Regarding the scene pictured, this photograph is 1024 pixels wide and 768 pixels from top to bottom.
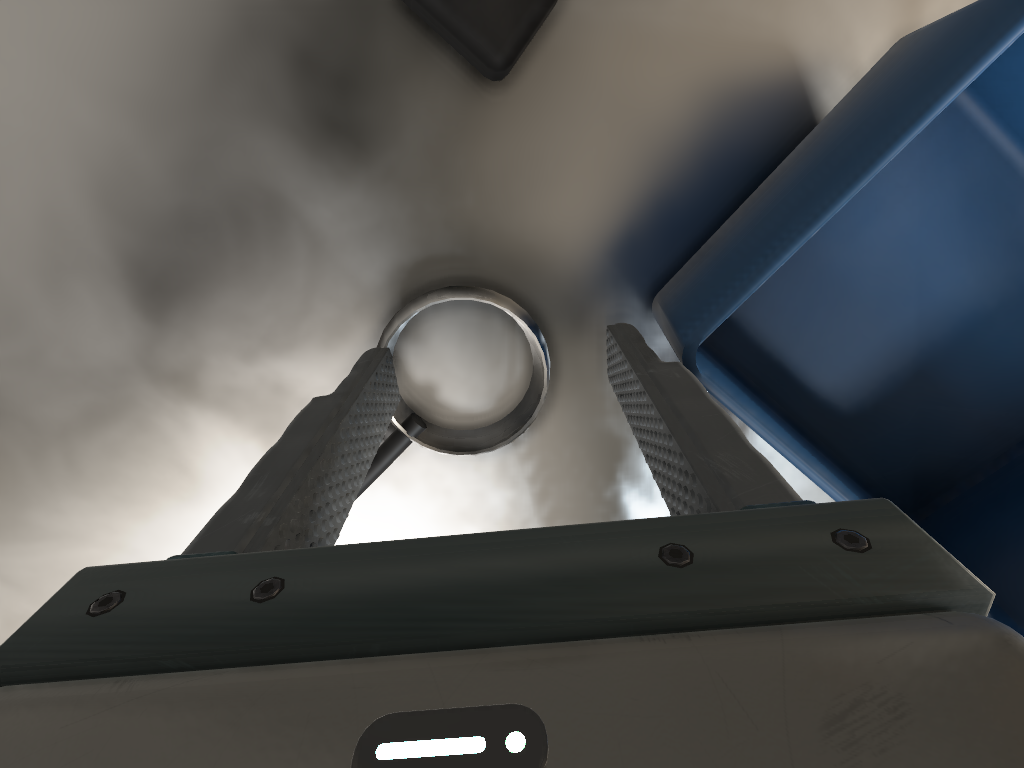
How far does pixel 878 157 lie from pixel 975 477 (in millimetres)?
192

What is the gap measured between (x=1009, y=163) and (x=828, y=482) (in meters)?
0.148

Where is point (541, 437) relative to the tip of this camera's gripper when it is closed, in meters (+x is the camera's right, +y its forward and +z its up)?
(0.020, 0.047, -0.036)

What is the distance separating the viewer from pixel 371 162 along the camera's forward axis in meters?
0.202

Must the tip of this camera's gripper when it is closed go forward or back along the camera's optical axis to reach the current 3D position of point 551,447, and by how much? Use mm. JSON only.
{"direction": "forward", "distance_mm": 50}

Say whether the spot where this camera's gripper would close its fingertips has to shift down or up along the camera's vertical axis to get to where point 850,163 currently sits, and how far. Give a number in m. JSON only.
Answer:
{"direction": "up", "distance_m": 0.055}

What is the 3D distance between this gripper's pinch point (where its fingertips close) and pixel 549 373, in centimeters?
2.9

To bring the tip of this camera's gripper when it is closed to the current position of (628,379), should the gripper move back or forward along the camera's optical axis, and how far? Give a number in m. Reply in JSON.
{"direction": "back", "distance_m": 0.040}

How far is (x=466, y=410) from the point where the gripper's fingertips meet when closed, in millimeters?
45

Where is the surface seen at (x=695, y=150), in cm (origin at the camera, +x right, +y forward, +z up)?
(7.8, 21.2, 9.9)

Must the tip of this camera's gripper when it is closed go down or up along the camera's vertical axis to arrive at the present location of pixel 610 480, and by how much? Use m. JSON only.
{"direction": "down", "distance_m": 0.061}

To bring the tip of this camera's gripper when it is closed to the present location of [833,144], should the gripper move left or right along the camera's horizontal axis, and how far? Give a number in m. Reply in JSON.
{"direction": "right", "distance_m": 0.112}

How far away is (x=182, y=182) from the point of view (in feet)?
0.649

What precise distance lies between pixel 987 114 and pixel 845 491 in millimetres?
151

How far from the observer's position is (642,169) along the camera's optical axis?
8.38 inches

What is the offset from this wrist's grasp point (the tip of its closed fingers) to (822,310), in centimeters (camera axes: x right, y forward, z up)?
(14.2, 1.4, 2.4)

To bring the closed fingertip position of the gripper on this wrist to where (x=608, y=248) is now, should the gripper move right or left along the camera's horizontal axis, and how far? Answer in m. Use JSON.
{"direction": "right", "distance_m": 0.048}

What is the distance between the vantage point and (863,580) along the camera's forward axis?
63 millimetres

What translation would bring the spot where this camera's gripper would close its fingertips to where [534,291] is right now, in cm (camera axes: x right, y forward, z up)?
(1.5, 1.9, 3.3)

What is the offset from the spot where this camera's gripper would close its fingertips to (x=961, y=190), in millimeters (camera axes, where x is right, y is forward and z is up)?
(183, -9, 68)
